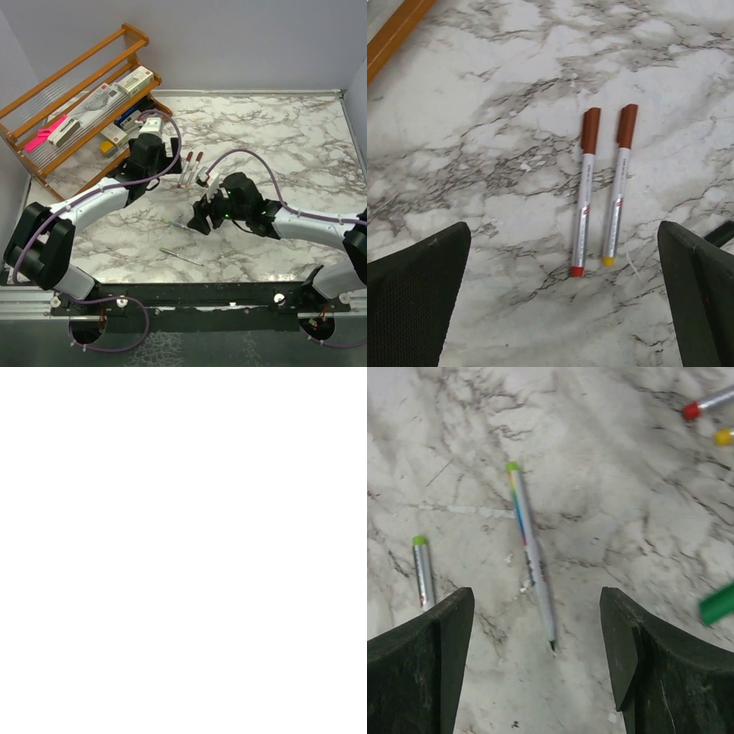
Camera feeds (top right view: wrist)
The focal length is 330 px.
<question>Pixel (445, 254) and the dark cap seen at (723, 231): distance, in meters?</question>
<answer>0.247 meters</answer>
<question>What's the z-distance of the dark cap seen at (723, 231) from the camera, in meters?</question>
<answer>0.279 meters</answer>
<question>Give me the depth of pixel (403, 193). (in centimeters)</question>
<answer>26.4 centimeters</answer>
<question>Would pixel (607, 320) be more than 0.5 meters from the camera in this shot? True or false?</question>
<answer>false</answer>
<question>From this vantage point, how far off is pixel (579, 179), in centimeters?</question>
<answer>28.1 centimeters</answer>
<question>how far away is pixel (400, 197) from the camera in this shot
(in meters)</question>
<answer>0.263 meters</answer>
